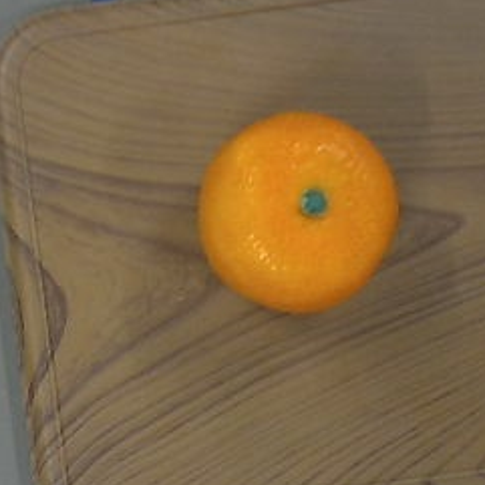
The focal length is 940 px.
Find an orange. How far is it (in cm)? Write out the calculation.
Position in the image: (296, 212)
Endpoints: (249, 296), (343, 123)
Apparent span = sqrt((343 - 249)^2 + (296 - 123)^2) = 197 px
Actual span ≈ 7.0 cm
Distance from the camera = focal length * actual span / apparent span = 940 * 7.0 / 197 = 33.4 cm
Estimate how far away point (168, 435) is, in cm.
37.4
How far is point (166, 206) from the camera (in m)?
0.380
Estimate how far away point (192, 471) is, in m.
0.373
